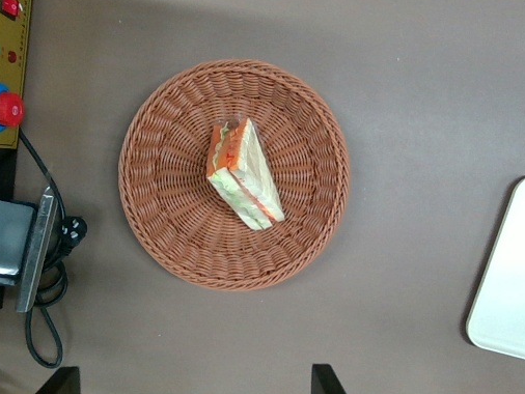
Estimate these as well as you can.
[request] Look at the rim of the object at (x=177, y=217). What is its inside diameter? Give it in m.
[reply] 0.274
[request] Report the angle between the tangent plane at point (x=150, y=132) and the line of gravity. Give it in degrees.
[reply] 36
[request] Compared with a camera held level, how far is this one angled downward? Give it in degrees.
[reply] 84
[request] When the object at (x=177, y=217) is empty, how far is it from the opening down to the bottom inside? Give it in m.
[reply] 0.043
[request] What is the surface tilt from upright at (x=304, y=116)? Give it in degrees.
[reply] 33
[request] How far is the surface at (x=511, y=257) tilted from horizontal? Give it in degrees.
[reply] 1
